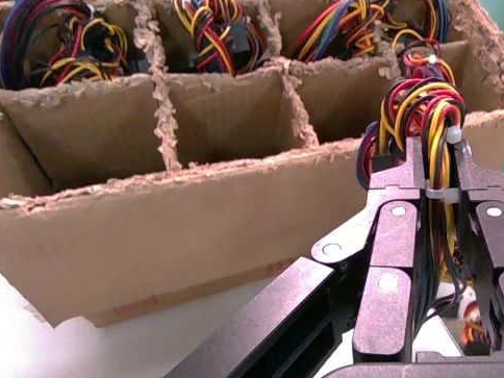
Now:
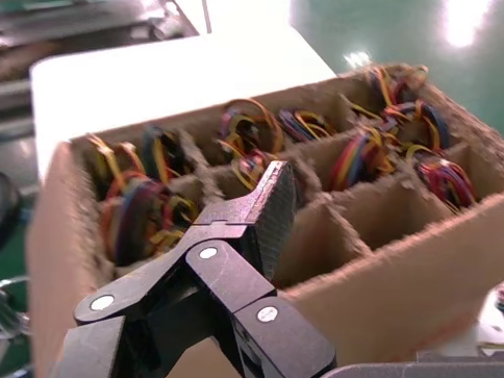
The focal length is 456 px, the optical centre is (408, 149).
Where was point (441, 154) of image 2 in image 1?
[433, 47]
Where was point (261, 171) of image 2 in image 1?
[208, 13]
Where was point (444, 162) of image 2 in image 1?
[432, 58]
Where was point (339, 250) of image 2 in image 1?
[283, 130]
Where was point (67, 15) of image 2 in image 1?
out of view
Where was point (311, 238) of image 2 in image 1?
[254, 108]
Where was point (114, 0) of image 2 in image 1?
out of view
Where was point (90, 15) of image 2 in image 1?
out of view
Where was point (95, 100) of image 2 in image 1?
out of view
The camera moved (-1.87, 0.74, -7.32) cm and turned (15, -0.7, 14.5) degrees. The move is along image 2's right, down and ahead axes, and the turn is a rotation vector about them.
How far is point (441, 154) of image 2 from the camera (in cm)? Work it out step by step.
In image 1: (433, 47)
Lens distortion: small
Without the rotation = (433, 47) rotated by (-15, 0.7, -14.5) degrees = (427, 163)
Parallax in x = 427 − 441 = -14 px
Pixels from centre = 427 − 408 = 19 px
Depth = (focal length × move right − pixels from centre × move ahead) / parallax = (456 × (-1.87) − 19 × (-7.32)) / (-14) = (-852.72 − (-139.08)) / (-14) = -713.64 / (-14) = 51.0 cm
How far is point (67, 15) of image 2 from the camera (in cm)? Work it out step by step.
In image 1: out of view, so can't triangulate
Estimated depth ≈ 155.4 cm
